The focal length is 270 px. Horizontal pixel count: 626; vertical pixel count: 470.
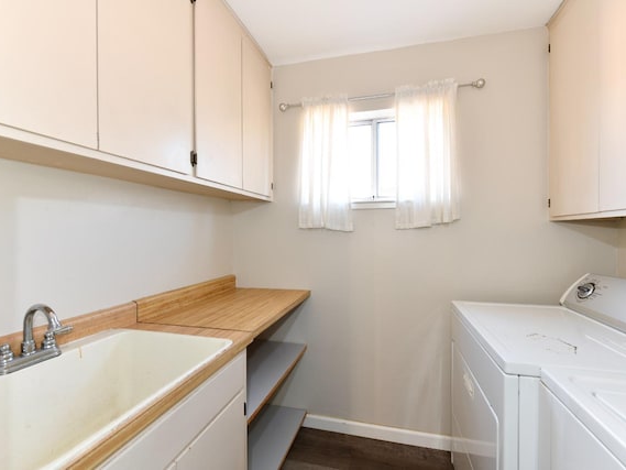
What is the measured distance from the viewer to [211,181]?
1396 mm

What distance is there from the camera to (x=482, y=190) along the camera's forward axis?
1.68m

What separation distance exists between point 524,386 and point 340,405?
4.54ft

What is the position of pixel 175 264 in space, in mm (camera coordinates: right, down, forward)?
(-789, 171, 1591)

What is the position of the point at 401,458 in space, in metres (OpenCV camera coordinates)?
(0.56, 1.40, 1.68)

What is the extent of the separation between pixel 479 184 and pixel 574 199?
0.47 meters

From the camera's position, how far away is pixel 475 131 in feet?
5.55

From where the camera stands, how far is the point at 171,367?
1.08 metres

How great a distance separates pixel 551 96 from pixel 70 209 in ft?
8.25

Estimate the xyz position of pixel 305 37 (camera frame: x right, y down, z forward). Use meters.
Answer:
(-0.04, -1.27, 1.75)

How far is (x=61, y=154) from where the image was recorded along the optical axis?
34.1 inches

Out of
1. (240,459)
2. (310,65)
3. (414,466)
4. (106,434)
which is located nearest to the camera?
(106,434)

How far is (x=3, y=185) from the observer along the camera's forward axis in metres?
0.92

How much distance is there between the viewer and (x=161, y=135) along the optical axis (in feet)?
3.59

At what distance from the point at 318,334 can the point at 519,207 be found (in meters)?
1.56

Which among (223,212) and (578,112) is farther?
(223,212)

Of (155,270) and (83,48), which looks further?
(155,270)

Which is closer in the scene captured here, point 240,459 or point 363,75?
point 240,459

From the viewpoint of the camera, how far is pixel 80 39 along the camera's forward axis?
82 centimetres

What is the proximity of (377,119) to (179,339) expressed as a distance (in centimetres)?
183

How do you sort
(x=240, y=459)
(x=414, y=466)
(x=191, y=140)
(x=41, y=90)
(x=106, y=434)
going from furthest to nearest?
(x=414, y=466) → (x=191, y=140) → (x=240, y=459) → (x=41, y=90) → (x=106, y=434)

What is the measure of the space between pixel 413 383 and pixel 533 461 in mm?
1006

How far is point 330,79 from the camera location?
1.94 metres
